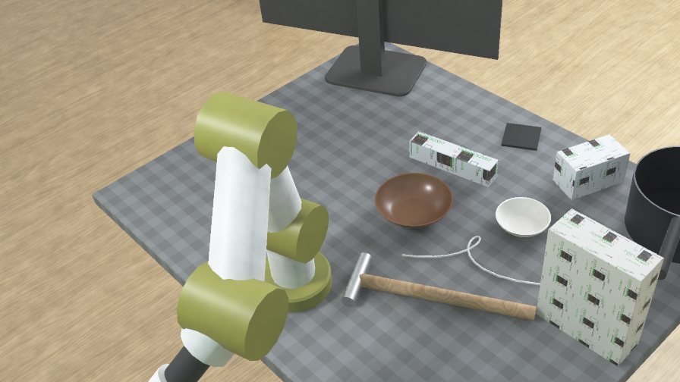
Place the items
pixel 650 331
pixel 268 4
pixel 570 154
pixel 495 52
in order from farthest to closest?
pixel 268 4 → pixel 495 52 → pixel 570 154 → pixel 650 331

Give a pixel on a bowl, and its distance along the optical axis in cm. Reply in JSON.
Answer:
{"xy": [523, 217], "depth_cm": 153.1}

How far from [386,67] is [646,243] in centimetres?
78.1

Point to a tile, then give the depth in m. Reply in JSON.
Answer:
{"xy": [521, 136], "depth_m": 1.708}

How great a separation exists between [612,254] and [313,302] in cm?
51.6

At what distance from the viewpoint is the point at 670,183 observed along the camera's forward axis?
154.1 cm

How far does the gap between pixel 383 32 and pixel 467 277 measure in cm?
68.6

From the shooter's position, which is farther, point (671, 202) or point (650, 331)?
point (671, 202)

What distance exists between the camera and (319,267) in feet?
4.698

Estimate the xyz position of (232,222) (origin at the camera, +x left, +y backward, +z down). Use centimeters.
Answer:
(14.6, -107.4, 4.3)

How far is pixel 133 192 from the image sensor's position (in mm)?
1679

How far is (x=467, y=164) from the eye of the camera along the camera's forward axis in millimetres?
1604

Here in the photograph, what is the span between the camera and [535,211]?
152.9 cm

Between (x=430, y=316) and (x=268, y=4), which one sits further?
(x=268, y=4)

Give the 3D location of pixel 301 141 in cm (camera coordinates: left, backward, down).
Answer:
(8.6, -176.4, -11.1)

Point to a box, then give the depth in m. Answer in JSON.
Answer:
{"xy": [596, 285], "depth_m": 1.205}

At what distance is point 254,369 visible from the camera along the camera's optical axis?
228.8 cm

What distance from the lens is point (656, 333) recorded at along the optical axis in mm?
1313

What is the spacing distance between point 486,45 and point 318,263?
2.208 feet

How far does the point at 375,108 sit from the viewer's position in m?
1.835
